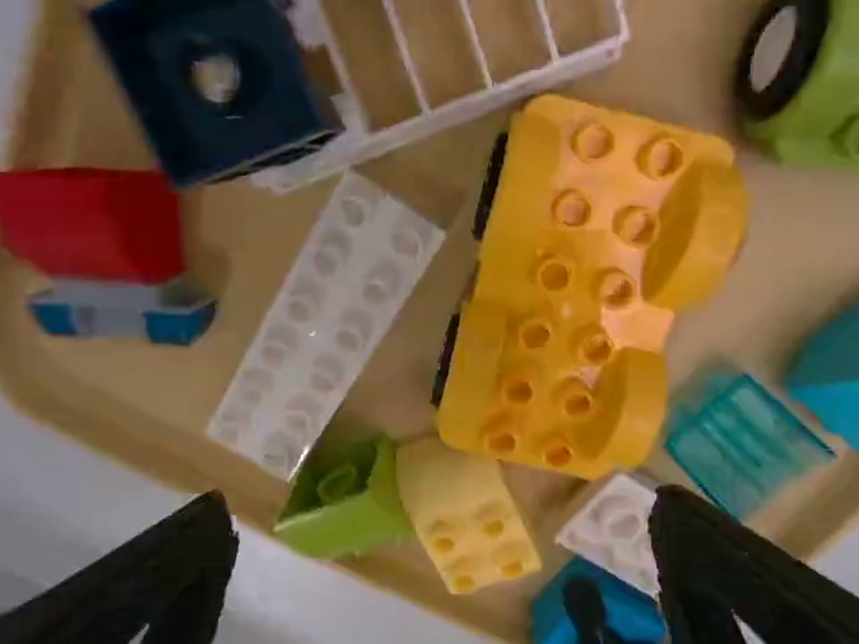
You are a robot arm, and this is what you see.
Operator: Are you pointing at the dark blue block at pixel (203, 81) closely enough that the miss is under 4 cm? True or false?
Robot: False
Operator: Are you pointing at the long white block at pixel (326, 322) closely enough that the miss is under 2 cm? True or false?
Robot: False
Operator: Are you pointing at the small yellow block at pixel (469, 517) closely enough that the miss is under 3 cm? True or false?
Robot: False
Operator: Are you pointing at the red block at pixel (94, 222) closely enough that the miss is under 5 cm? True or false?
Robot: False
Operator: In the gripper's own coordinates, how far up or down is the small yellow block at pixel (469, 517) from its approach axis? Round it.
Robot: It's 2 in down.
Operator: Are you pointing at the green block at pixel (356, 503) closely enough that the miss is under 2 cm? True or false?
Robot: False
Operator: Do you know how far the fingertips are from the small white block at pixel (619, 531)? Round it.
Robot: Something like 4 in.
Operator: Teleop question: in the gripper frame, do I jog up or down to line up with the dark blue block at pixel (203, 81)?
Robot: It's up in the gripper's frame.
